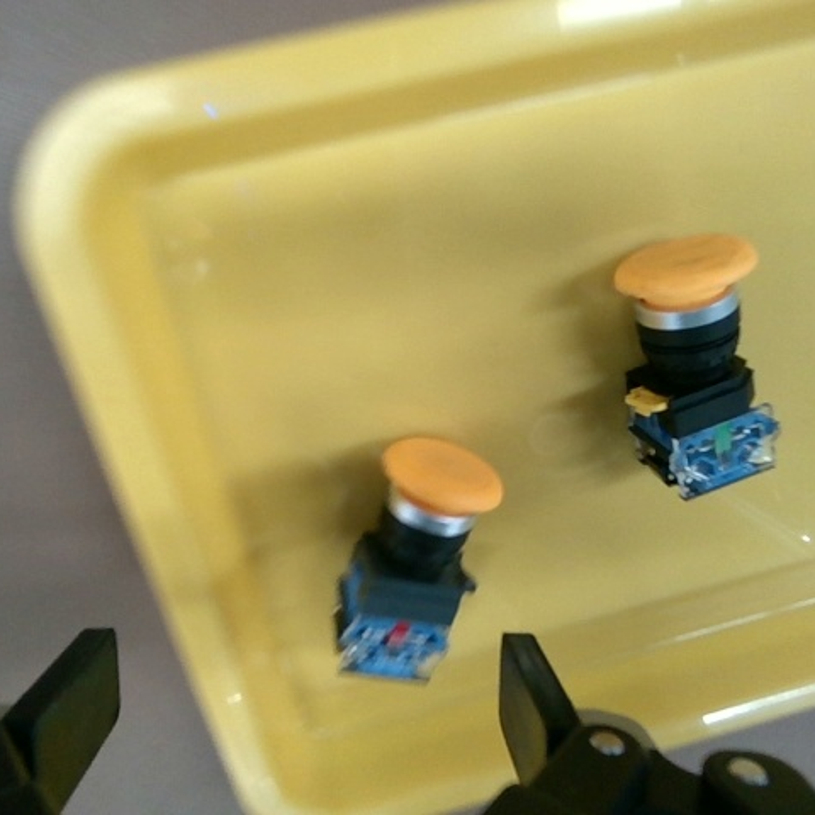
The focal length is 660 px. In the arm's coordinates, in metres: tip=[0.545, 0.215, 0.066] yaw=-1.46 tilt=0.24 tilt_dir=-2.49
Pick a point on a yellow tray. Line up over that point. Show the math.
Yellow tray: at (309, 250)
Going straight down, the gripper lands at: (302, 522)
Offset right in the image: about 0.005 m
Offset up in the image: about 0.092 m
Image right, in the arm's axes = (cos(yaw), sin(yaw)) = (cos(-1.46), sin(-1.46)) = (0.111, -0.994)
Image up, in the arm's axes = (-sin(yaw), cos(yaw)) = (0.994, 0.111)
Move = offset right * image right + offset up * image up = 0.005 * (0.111, -0.994) + 0.092 * (0.994, 0.111) = (0.092, 0.005) m
Goal = tip + move = (0.545, 0.215) + (0.092, 0.005) = (0.637, 0.220) m
Distance to move = sqrt(0.092^2 + 0.005^2) = 0.092 m
Lined up to begin with (within 0.02 m)? 0.092 >= 0.02, so no
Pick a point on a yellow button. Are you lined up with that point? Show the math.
Yellow button: at (437, 474)
Going straight down, the gripper lands at: (302, 522)
Offset right in the image: about 0.041 m
Offset up in the image: about 0.025 m
Image right, in the arm's axes = (cos(yaw), sin(yaw)) = (cos(-1.46), sin(-1.46)) = (0.111, -0.994)
Image up, in the arm's axes = (-sin(yaw), cos(yaw)) = (0.994, 0.111)
Move = offset right * image right + offset up * image up = 0.041 * (0.111, -0.994) + 0.025 * (0.994, 0.111) = (0.029, -0.038) m
Goal = tip + move = (0.545, 0.215) + (0.029, -0.038) = (0.574, 0.177) m
Distance to move = sqrt(0.029^2 + (-0.038)^2) = 0.048 m
Lined up (within 0.02 m)? 0.048 >= 0.02, so no
